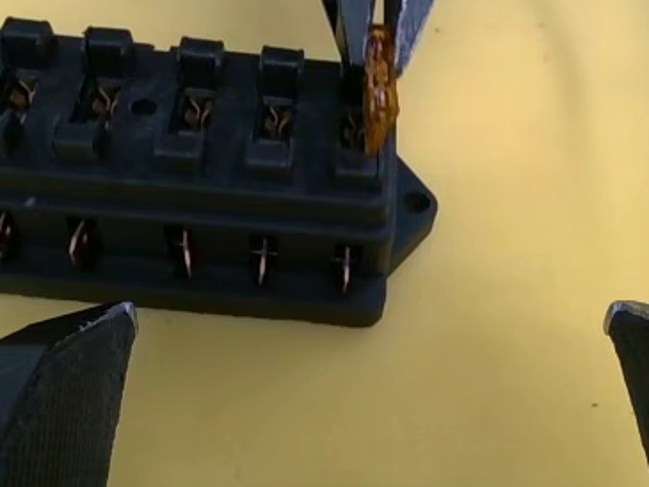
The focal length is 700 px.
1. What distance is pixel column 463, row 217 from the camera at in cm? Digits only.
16.2
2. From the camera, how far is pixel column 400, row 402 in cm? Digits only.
13.5
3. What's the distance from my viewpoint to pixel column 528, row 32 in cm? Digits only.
20.3
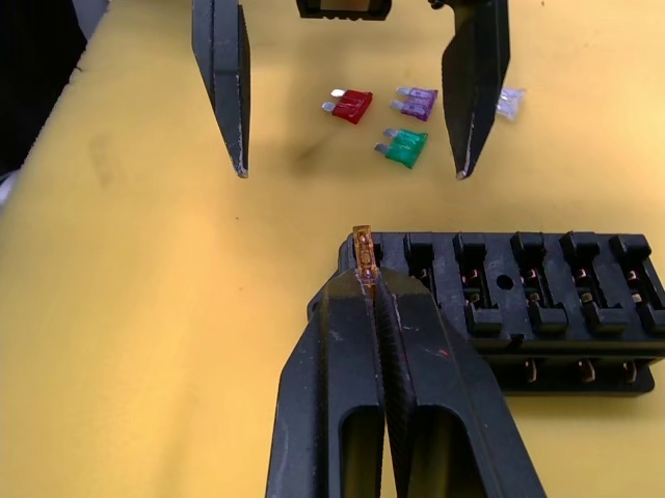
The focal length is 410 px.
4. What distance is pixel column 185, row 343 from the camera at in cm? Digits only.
12.9
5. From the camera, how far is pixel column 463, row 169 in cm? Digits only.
13.6
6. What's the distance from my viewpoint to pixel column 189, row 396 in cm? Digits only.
12.0
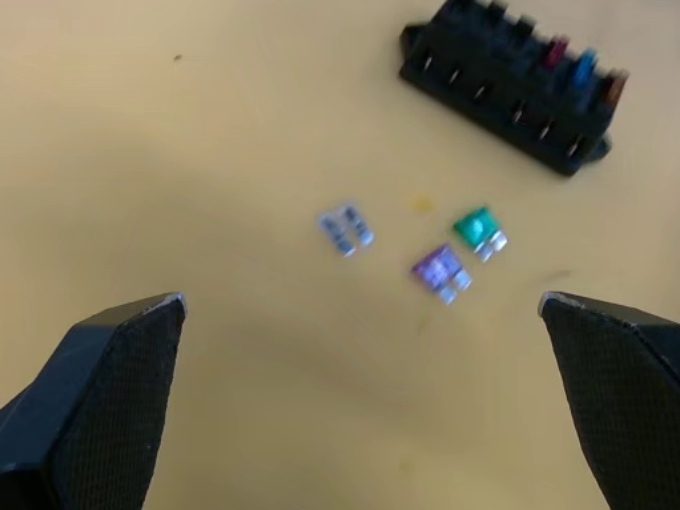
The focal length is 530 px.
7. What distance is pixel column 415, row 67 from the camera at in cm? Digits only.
24.4
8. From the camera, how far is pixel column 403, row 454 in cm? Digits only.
14.6
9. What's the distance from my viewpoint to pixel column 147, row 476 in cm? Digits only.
8.0
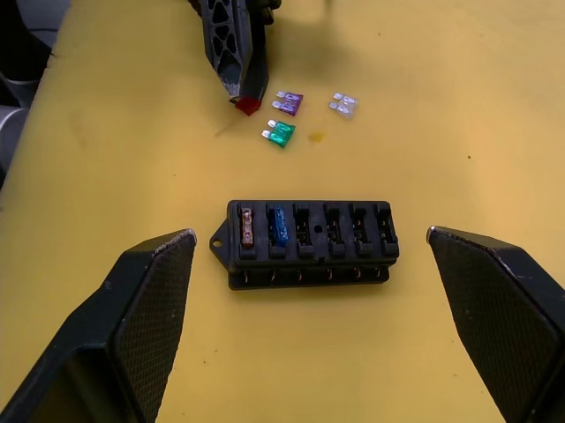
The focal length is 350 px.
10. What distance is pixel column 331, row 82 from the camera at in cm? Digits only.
26.7
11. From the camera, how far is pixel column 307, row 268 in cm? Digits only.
17.9
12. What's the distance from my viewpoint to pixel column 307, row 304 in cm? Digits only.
19.3
